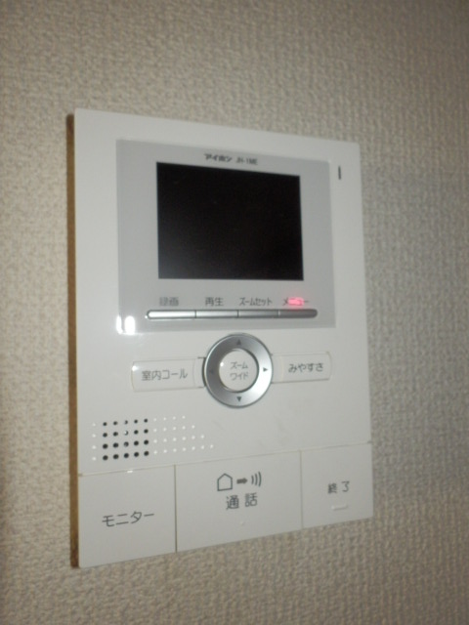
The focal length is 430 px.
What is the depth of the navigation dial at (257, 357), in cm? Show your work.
Opposite edges: (237, 333), (237, 408)
Physical size ~ 3.4 cm
Size in the image = 408 - 333 = 75 px
Depth = focal length * physical size / size in the image = 430 * 3.4 / 75 = 19.5 cm
